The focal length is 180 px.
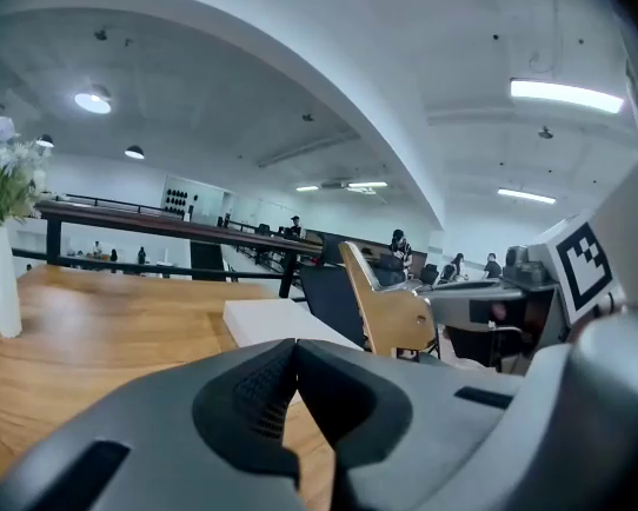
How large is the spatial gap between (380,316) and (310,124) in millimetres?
4102

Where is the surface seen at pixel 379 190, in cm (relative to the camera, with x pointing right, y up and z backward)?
(184.8, 194.5, -510.3)

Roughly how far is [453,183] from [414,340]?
5458 millimetres

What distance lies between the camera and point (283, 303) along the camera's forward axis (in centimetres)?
56.6

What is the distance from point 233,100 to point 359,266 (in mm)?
4072

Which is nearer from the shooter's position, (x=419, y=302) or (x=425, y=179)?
(x=419, y=302)

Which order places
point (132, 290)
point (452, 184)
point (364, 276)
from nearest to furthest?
point (364, 276) → point (132, 290) → point (452, 184)

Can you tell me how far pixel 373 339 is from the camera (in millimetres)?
167

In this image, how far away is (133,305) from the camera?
32.2cm

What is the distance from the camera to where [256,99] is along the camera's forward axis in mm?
2472

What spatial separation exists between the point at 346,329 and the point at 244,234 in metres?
0.77

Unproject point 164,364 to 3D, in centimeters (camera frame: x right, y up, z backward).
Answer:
(-28.0, -20.9, -22.6)

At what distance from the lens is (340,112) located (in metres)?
1.27

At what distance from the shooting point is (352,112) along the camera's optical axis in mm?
1249

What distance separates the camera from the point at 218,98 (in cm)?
234.8

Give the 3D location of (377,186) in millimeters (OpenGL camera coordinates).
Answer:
(1662, 1915, -4754)

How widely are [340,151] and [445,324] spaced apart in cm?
470.1

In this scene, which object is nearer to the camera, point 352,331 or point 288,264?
point 352,331

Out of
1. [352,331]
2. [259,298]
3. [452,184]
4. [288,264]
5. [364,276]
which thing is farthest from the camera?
[452,184]

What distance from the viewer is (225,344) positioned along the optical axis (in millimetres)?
358

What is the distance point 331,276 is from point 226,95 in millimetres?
3759

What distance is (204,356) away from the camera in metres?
0.29
